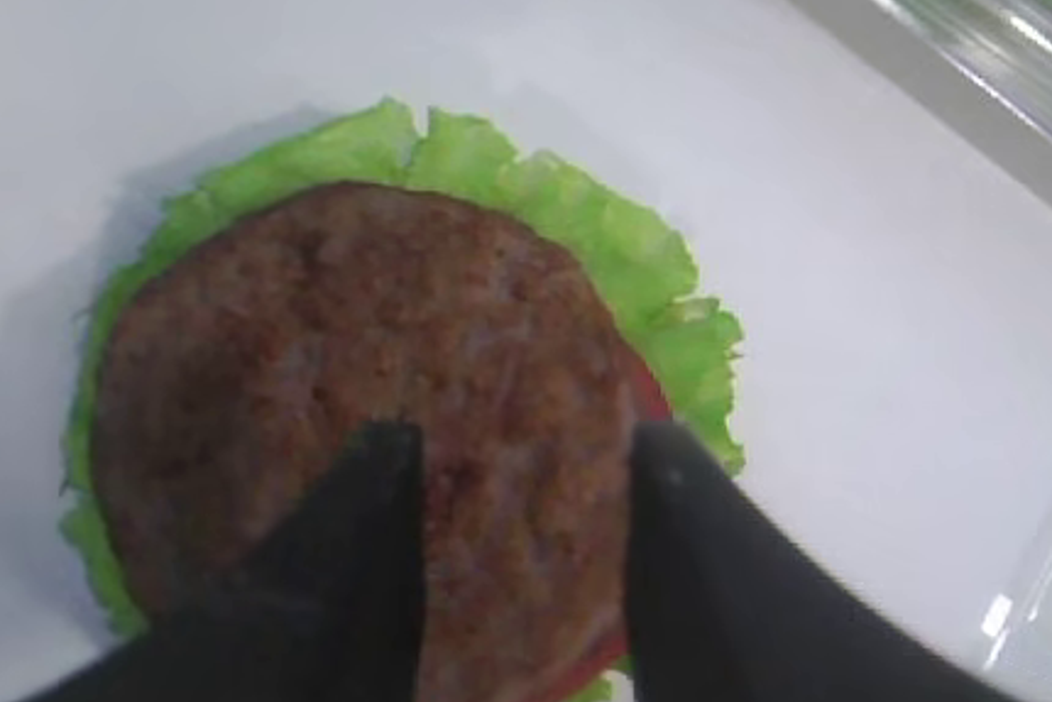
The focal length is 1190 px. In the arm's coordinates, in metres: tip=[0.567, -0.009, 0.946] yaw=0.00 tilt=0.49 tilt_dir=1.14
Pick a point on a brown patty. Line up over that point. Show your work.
Brown patty: pixel (346, 306)
Spot straight below the gripper: (431, 455)
Gap right in the image: about -0.013 m
Gap up in the image: about 0.024 m
Image right, in the arm's axes = (cos(yaw), sin(yaw)) = (cos(0.00), sin(0.00)) = (1.000, 0.000)
Image up, in the arm's axes = (-sin(yaw), cos(yaw)) = (0.000, 1.000)
Move = gap right * image right + gap up * image up = -0.013 * (1.000, 0.000) + 0.024 * (0.000, 1.000) = (-0.013, 0.024) m
Target = tip + move = (0.567, -0.009) + (-0.013, 0.024) = (0.554, 0.015) m
Distance to move = sqrt((-0.013)^2 + 0.024^2) = 0.027 m
Lined up to begin with (within 0.02 m)? 0.027 >= 0.02, so no
